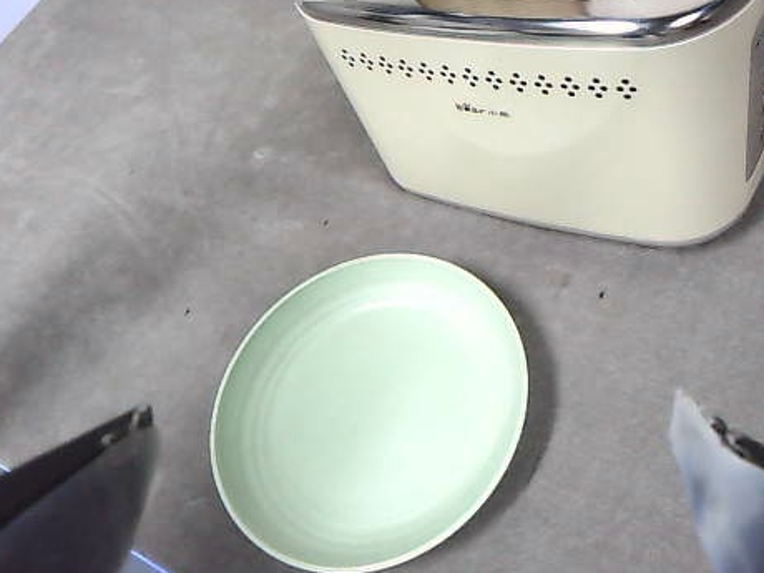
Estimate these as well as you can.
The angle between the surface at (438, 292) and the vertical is 51 degrees.
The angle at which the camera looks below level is 52 degrees.
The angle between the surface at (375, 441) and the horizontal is 1 degree.
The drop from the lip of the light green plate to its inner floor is 2.1 centimetres.
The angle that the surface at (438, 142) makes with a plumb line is 1 degree.
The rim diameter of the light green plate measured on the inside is 18.8 centimetres.
